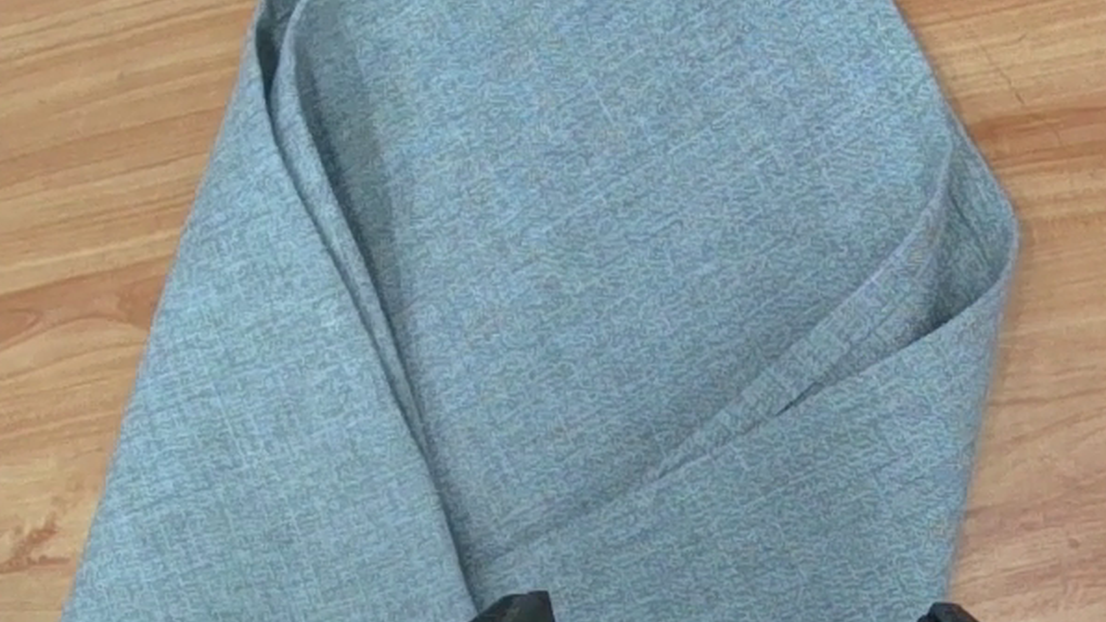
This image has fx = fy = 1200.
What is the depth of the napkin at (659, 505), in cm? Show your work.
Actual size ≈ 21.5 cm
Edge pixels: (146, 344), (943, 595)
Apparent size = sqrt((943 - 146)^2 + (595 - 344)^2) = 836 px
Depth = focal length * actual size / apparent size = 1200 * 21.5 / 836 = 30.9 cm
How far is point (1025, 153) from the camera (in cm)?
29.0
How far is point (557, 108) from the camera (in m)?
0.302
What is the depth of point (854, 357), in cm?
27.3
